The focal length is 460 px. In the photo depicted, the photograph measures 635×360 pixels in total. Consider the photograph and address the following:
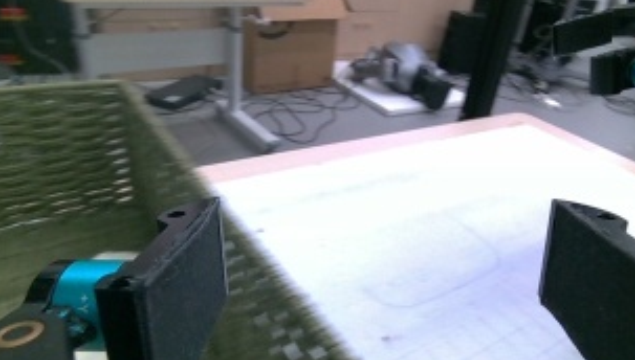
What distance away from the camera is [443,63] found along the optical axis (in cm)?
324.0

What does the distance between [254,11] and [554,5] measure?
2.531 meters

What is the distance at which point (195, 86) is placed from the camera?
2.398 m

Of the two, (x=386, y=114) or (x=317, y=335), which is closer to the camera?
(x=317, y=335)

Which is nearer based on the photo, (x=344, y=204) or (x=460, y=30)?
(x=344, y=204)

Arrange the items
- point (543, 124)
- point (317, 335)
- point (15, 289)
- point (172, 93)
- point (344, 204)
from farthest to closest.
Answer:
point (172, 93), point (543, 124), point (344, 204), point (15, 289), point (317, 335)

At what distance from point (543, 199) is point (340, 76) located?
2.393 m

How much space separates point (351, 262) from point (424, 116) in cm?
218.8

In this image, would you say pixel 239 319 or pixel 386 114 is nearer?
pixel 239 319

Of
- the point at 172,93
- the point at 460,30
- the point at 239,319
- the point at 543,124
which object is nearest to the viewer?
the point at 239,319

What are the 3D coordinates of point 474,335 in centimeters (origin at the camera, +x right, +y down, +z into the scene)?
(11.7, 11.6, 32.7)

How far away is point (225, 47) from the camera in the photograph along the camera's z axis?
79.12 inches

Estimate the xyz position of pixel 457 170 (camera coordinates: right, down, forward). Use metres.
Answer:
(0.175, -0.011, 0.560)

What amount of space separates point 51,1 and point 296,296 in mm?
2411

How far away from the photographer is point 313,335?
0.168 metres

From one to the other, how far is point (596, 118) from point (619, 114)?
27.1 cm

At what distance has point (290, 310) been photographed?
0.180 metres

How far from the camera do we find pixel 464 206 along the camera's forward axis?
488mm

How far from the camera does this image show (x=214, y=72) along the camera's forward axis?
2.479 meters

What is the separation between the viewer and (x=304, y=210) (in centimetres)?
45.1

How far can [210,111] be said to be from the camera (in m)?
2.274

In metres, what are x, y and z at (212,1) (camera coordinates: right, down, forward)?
(-0.323, -0.554, 1.457)

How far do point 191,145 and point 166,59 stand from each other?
357 millimetres
